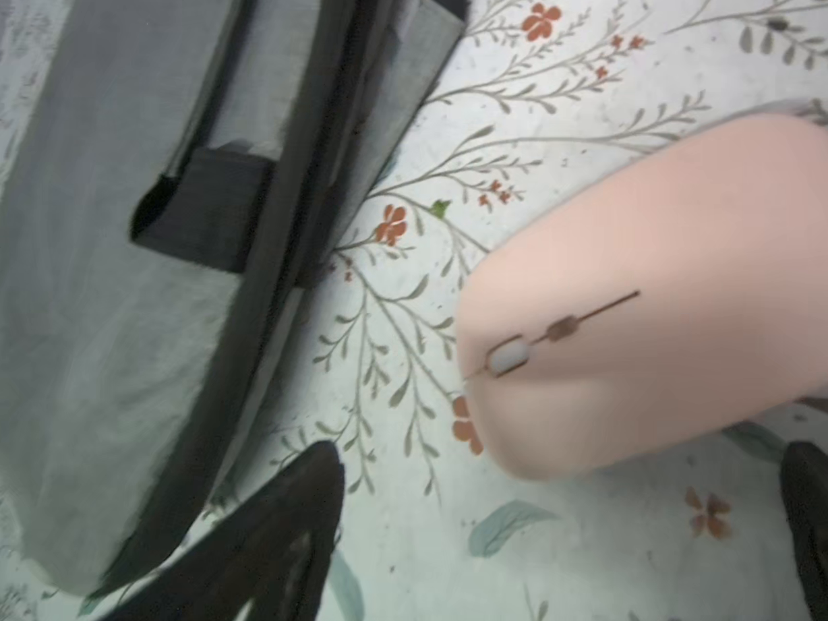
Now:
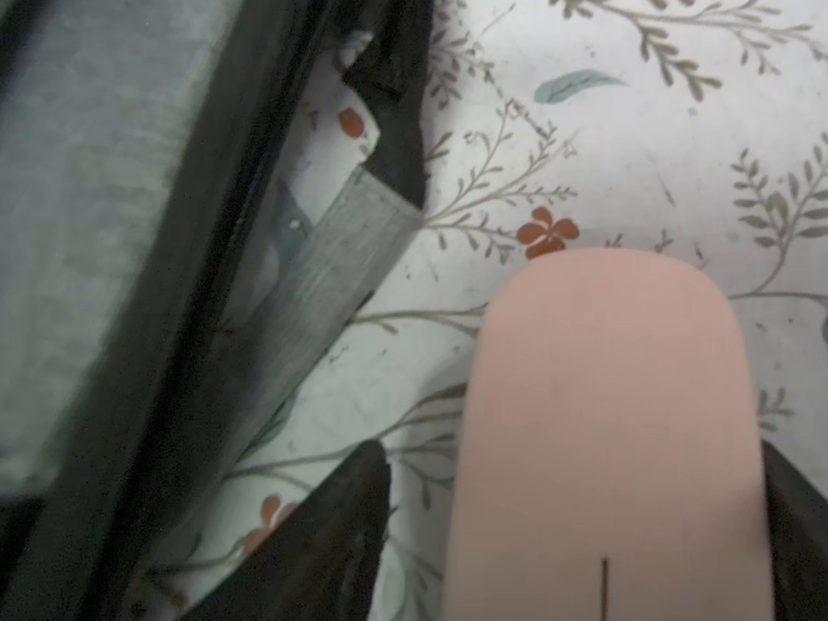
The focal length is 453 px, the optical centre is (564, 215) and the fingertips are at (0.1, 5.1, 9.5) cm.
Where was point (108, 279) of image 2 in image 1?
[297, 55]
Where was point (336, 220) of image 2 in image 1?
[412, 33]
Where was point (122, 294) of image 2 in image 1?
[303, 64]
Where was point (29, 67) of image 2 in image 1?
out of view
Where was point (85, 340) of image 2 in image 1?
[290, 86]
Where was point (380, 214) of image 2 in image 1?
[435, 22]
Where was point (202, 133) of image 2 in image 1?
out of view
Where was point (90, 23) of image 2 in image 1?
out of view
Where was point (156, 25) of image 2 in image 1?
out of view
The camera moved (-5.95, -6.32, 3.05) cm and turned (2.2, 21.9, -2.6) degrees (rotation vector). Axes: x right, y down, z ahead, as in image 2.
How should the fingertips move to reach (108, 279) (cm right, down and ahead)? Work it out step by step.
Match in image 1: (297, 55)
Lens distortion: small, but non-square pixels can throw off triangulation
Estimated depth ≈ 8.4 cm
Right of the camera = (x − centre x) × depth ÷ focal length = (108 − 564) × 8.4 ÷ 453 = -8.5 cm
Down from the camera = (y − centre y) × depth ÷ focal length = (279 − 215) × 8.4 ÷ 453 = 1.2 cm
Offset = (right, down, depth) − fingertips = (-8.5, 1.2, 8.4) − (0.1, 5.1, 9.5) = (-8.6, -3.9, -1.1) cm
Between the fingers? no
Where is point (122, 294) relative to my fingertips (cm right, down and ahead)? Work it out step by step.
Match in image 1: (303, 64)
Lens distortion: small
Corrected for the turn = (303, 64) rotated by (-2.2, -21.9, 2.6) degrees = (7, 8)
Disparity in y = 8 − 294 = -286 px
Pixels from centre = 8 − 215 = -207 px
Depth = (focal length × move down − pixels from centre × move ahead) ÷ disparity = (453 × (-6.32) − (-207) × 3.05) ÷ (-286) = (-2862.96 − (-631.35)) ÷ (-286) = -2231.61 ÷ (-286) = 7.8 cm
Right of the camera = (x − centre x) × depth ÷ focal length = (122 − 564) × 7.8 ÷ 453 = -7.6 cm
Down from the camera = (y − centre y) × depth ÷ focal length = (294 − 215) × 7.8 ÷ 453 = 1.4 cm
Offset = (right, down, depth) − fingertips = (-7.6, 1.4, 7.8) − (0.1, 5.1, 9.5) = (-7.7, -3.7, -1.7) cm
Between the fingers? no
